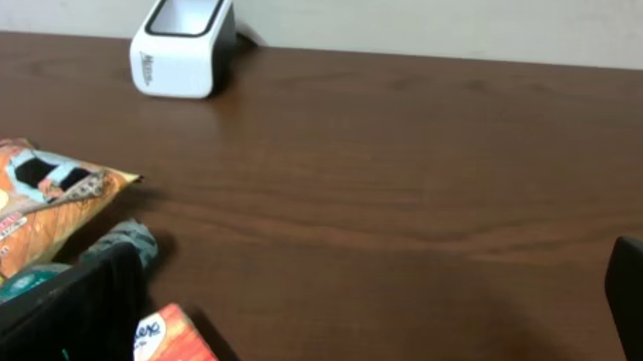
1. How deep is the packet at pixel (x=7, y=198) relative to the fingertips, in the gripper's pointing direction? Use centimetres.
16.2
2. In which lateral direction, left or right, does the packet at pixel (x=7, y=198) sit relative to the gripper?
left
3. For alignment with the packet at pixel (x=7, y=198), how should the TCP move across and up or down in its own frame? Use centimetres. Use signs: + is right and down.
-22.4, 9.2
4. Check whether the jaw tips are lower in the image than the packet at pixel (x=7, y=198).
yes
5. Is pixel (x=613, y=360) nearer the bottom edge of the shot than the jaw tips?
yes
